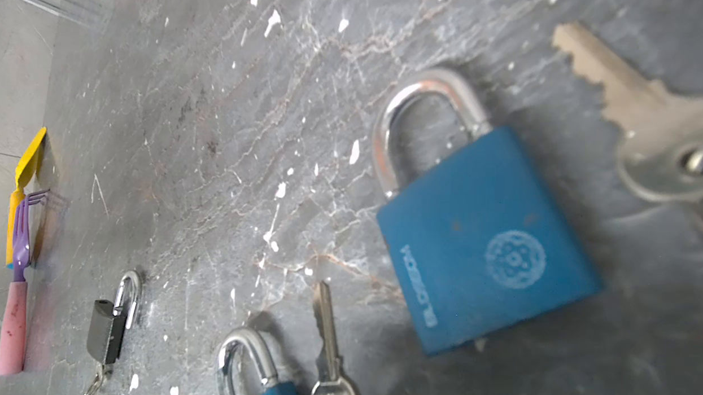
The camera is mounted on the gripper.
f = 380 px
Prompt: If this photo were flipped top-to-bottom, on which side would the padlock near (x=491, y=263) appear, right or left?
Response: right

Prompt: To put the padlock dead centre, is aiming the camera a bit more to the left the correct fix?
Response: no

